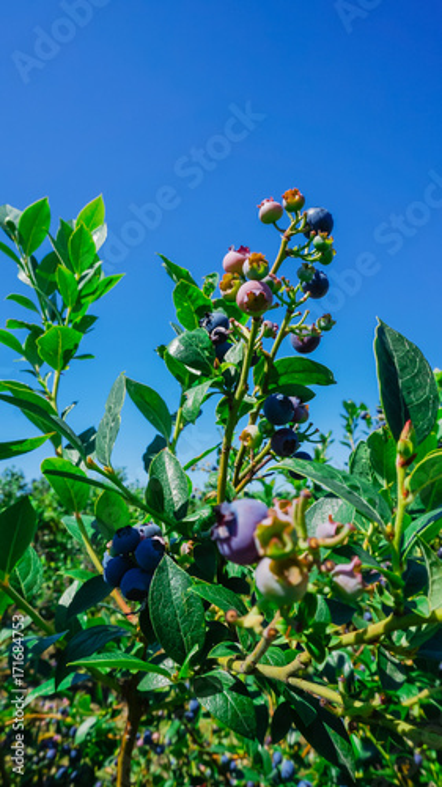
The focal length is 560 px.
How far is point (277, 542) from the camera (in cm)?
10.9
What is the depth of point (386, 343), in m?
0.157
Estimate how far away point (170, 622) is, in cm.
17.3
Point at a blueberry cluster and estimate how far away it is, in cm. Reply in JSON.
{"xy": [134, 559], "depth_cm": 20.5}
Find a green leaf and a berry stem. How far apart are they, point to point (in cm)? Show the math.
Green leaf: at (405, 383), depth: about 15.9 cm
Berry stem: at (236, 408), depth: about 19.9 cm
Offset across the image: about 4.8 cm
Depth offset = 19.9 - 15.9 = 4.0 cm
Distance = sqrt(offset across the image^2 + depth offset^2) = sqrt(4.8^2 + 4.0^2) = 6.2 cm
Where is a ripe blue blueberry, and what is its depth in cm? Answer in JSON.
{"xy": [238, 529], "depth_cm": 12.5}
